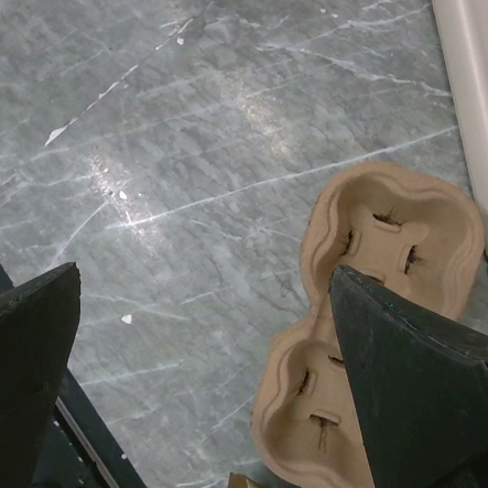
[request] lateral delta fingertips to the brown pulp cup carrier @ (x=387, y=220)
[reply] Right 4.9 in
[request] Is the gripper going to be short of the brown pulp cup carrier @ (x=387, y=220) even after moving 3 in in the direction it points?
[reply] Yes
